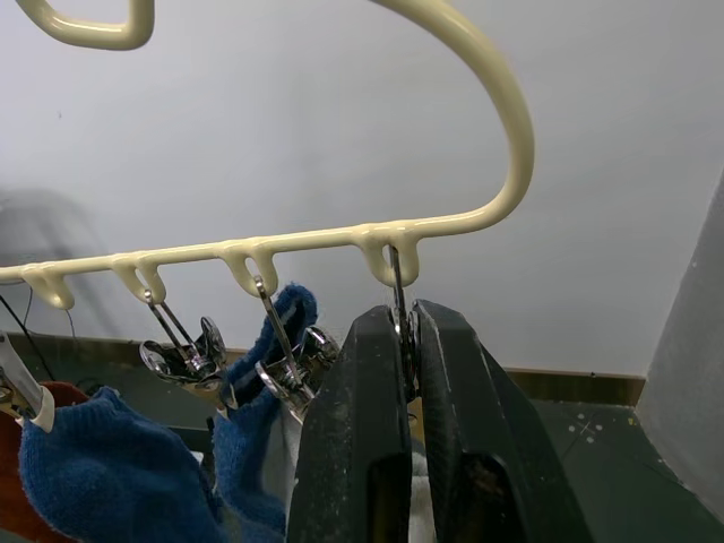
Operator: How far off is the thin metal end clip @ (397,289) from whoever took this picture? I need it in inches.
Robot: roughly 4.5 inches
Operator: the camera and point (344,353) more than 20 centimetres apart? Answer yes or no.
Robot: no
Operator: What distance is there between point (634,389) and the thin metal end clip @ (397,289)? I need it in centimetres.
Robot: roughly 108.0 centimetres
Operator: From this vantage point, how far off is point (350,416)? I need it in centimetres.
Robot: roughly 6.6 centimetres
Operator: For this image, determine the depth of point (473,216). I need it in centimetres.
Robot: roughly 10.9 centimetres
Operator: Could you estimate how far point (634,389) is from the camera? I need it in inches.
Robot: roughly 38.5 inches
